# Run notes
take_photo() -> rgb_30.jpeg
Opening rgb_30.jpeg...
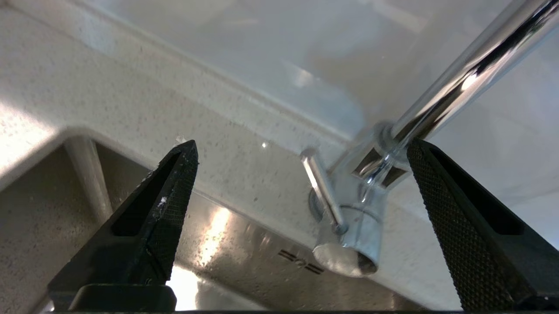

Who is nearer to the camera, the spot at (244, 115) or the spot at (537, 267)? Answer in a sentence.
Comparing the spot at (244, 115) with the spot at (537, 267), the nearer to the camera is the spot at (537, 267).
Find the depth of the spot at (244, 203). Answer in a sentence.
The spot at (244, 203) has a depth from the camera of 262 mm.
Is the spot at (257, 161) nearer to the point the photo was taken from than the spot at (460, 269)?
no
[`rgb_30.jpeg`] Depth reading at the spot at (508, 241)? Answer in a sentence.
From the lens, the spot at (508, 241) is about 71 mm away.
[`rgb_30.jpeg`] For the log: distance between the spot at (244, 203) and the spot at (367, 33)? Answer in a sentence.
The vector from the spot at (244, 203) to the spot at (367, 33) has a length of 172 mm.
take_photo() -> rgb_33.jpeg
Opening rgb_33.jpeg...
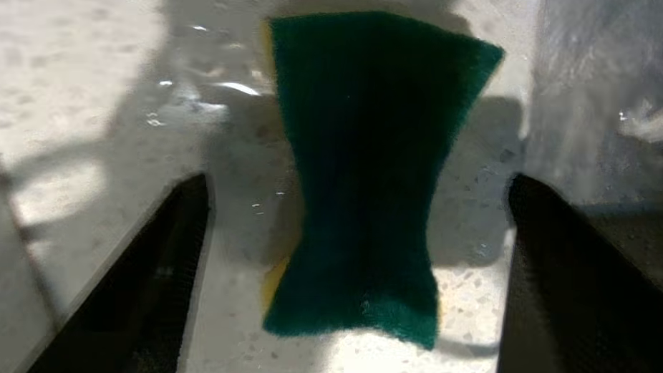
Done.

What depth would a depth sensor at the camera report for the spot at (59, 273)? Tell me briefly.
The depth of the spot at (59, 273) is 151 mm.
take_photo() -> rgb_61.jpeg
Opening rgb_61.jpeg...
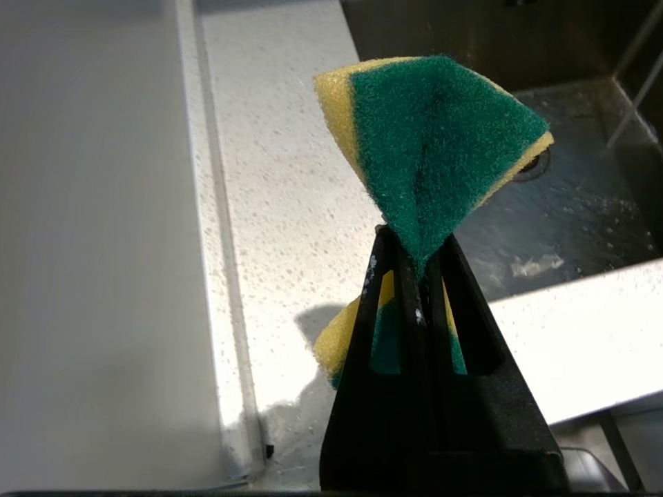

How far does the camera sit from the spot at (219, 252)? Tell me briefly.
The depth of the spot at (219, 252) is 334 mm.
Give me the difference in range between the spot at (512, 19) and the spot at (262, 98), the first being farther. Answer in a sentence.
The additional distance from the camera to the spot at (512, 19), beyond the spot at (262, 98), is 169 mm.
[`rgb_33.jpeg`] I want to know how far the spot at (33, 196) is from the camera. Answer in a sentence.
Measured from the camera, the spot at (33, 196) is 142 mm away.
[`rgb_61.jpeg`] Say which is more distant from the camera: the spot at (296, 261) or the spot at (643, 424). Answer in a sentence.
When the spot at (296, 261) and the spot at (643, 424) are compared by camera distance, the farther is the spot at (643, 424).
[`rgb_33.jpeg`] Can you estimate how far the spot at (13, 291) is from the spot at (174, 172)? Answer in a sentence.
The segment joining the spot at (174, 172) and the spot at (13, 291) has a length of 63 mm.
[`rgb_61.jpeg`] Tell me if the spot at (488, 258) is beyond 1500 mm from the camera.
no
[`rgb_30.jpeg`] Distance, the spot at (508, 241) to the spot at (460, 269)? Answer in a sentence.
The distance separating the spot at (508, 241) and the spot at (460, 269) is roughly 18 mm.
